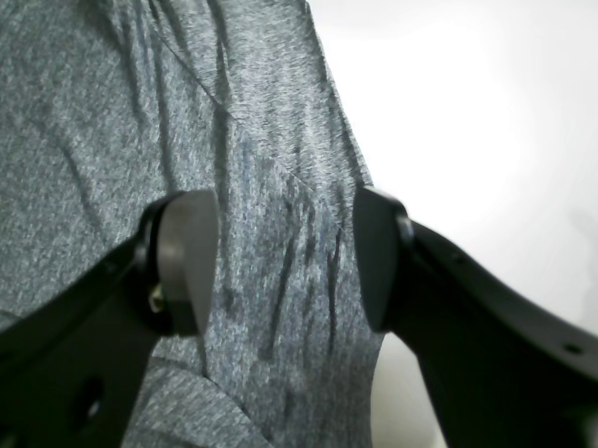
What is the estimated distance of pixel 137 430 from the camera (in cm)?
23.0

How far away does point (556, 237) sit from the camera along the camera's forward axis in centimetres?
29.4

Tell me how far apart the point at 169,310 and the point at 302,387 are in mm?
197

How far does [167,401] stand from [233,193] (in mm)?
155

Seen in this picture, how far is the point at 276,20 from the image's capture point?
269 mm

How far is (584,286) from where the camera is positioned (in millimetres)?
294

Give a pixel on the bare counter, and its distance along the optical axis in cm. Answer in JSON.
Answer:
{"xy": [504, 124], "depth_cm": 29.3}

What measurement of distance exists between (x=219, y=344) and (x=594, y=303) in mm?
308

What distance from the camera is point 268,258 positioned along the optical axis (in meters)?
0.257

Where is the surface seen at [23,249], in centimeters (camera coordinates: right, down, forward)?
(-19.4, 1.8, 22.9)

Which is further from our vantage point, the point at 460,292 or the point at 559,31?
the point at 559,31

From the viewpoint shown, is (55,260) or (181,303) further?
(55,260)

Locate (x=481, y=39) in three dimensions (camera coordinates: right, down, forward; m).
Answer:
(0.154, -0.156, 0.296)

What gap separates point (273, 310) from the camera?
0.254 meters

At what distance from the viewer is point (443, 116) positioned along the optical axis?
0.942 feet

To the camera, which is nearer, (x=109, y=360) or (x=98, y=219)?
(x=109, y=360)

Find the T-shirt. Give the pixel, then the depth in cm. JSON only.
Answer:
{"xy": [37, 155], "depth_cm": 23.6}

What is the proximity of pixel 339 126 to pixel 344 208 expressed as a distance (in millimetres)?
66

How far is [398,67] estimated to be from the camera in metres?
0.285
